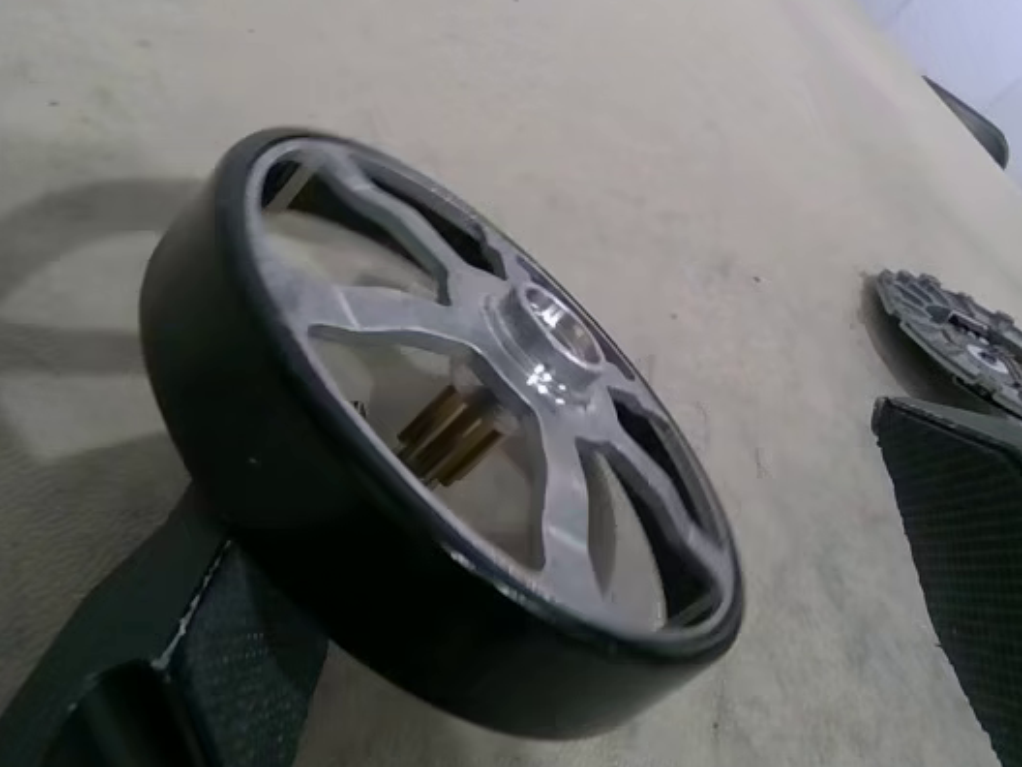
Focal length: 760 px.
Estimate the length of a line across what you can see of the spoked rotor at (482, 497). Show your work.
Real size ≈ 6.7 cm
Endpoints: (193, 208), (671, 686)
Size in pixels = √((671 − 193)² + (686 − 208)²) = 676 px
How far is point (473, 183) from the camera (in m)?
0.173
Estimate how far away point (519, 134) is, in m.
0.198
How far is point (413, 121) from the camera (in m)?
0.174
